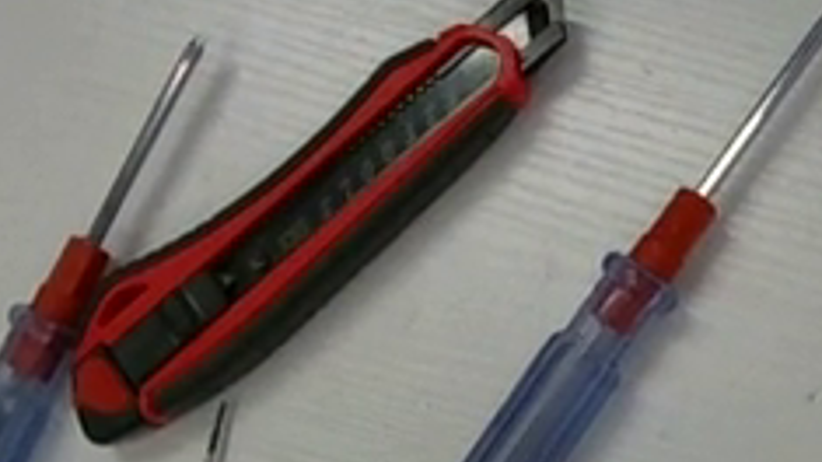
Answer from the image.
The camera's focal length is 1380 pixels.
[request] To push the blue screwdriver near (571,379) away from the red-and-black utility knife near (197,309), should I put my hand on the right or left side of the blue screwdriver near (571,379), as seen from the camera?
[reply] Left
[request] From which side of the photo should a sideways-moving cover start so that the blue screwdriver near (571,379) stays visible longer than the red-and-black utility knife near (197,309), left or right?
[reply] Left
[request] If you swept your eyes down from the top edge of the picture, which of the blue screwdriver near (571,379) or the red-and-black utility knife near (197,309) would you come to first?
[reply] The red-and-black utility knife
